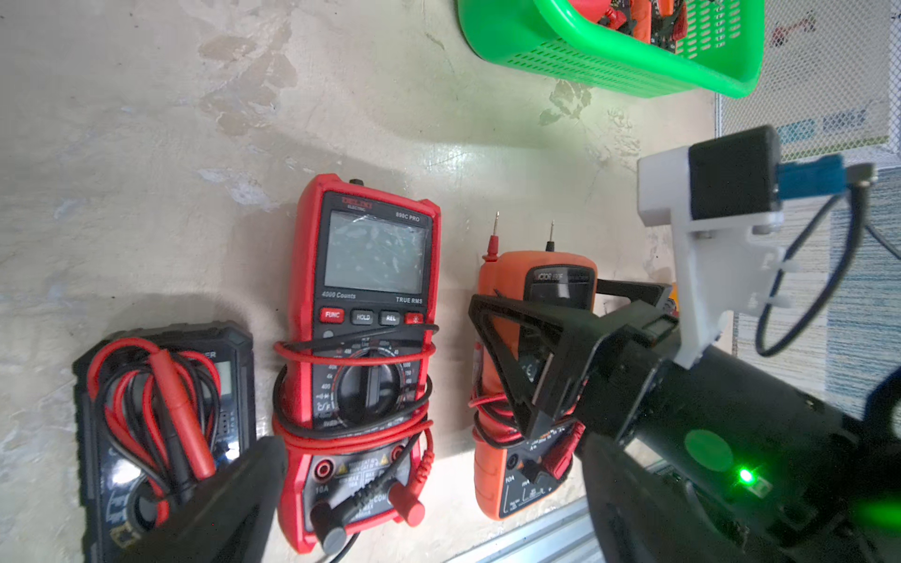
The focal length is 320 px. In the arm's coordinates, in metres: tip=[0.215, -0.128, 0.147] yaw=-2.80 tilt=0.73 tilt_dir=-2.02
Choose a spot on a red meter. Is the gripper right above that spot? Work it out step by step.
Red meter: pixel (364, 341)
Spot straight below the gripper: (352, 380)
Gap right in the picture: about 0.006 m
Gap up in the picture: about 0.018 m
Picture right, in the arm's axes = (cos(yaw), sin(yaw)) = (cos(-2.80), sin(-2.80)) = (-0.942, -0.335)
Picture up, in the arm's axes = (-sin(yaw), cos(yaw)) = (0.335, -0.942)
Move = gap right * picture right + gap up * picture up = 0.006 * (-0.942, -0.335) + 0.018 * (0.335, -0.942) = (0.000, -0.019) m
Goal = tip + move = (0.215, -0.128) + (0.000, -0.019) = (0.215, -0.147) m
Distance to move = sqrt(0.000^2 + (-0.019)^2) = 0.019 m
Lined up (within 0.02 m)? 0.019 < 0.02, so yes
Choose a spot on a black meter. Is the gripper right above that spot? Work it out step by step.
Black meter: pixel (225, 346)
Spot straight below the gripper: (352, 380)
Gap right in the picture: about -0.055 m
Gap up in the picture: about 0.018 m
Picture right, in the arm's axes = (cos(yaw), sin(yaw)) = (cos(-2.80), sin(-2.80)) = (-0.942, -0.335)
Picture up, in the arm's axes = (-sin(yaw), cos(yaw)) = (0.335, -0.942)
Move = gap right * picture right + gap up * picture up = -0.055 * (-0.942, -0.335) + 0.018 * (0.335, -0.942) = (0.058, 0.001) m
Goal = tip + move = (0.215, -0.128) + (0.058, 0.001) = (0.273, -0.127) m
Distance to move = sqrt(0.058^2 + 0.001^2) = 0.058 m
Lined up (within 0.02 m)? 0.058 >= 0.02, so no
